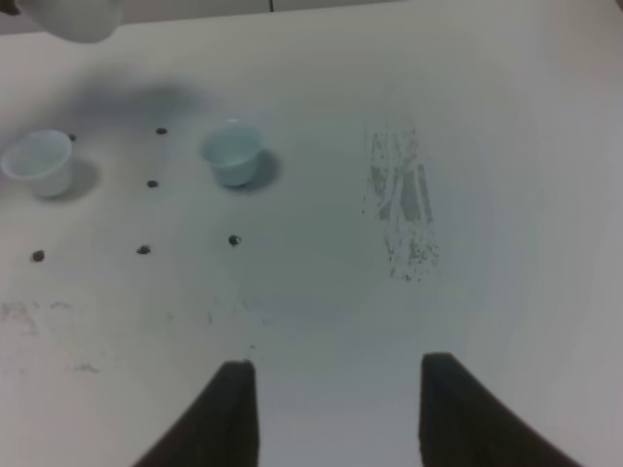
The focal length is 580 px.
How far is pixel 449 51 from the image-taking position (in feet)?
2.018

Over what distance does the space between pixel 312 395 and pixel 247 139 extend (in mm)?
226

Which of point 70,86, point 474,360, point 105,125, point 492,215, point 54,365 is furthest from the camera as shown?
point 70,86

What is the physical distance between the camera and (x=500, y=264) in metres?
0.432

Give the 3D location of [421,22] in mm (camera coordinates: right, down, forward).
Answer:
(123, -239, 655)

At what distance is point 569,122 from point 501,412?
497 millimetres

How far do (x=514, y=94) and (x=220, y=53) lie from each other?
313mm

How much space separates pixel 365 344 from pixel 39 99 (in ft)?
1.455

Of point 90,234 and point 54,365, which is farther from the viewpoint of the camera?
point 90,234

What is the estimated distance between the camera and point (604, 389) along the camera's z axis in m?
0.363

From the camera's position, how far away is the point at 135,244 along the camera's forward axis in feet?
1.554

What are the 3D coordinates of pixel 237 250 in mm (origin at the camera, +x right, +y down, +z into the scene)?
(-57, 10, 462)

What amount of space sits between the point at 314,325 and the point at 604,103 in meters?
0.346

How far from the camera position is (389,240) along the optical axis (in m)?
0.456

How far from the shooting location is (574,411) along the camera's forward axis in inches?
14.00

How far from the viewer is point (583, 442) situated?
0.343 meters

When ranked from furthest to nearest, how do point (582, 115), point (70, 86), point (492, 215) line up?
point (70, 86) > point (582, 115) > point (492, 215)

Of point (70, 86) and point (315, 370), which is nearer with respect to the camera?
point (315, 370)

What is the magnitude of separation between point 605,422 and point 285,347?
0.201m

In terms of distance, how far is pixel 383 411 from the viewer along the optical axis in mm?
366

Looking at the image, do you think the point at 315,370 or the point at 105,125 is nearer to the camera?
the point at 315,370

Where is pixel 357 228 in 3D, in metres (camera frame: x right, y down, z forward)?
(0.038, -0.008, 0.467)

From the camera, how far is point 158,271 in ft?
1.490
